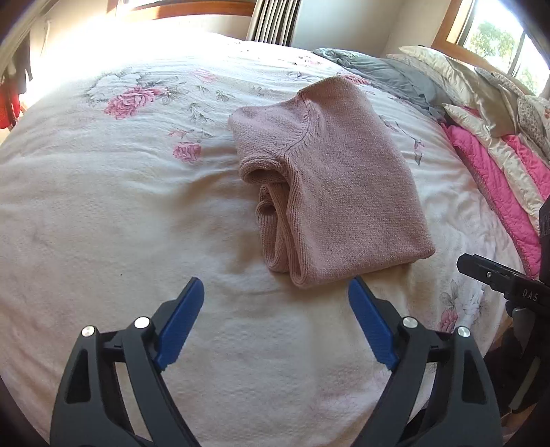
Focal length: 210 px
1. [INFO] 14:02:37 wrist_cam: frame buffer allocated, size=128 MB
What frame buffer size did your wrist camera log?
128 MB
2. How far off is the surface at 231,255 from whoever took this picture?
18.6 cm
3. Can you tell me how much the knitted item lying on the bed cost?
I can't tell its price from the photo.
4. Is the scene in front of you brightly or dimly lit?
Brightly lit
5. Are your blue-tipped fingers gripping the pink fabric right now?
No, they aren't touching it
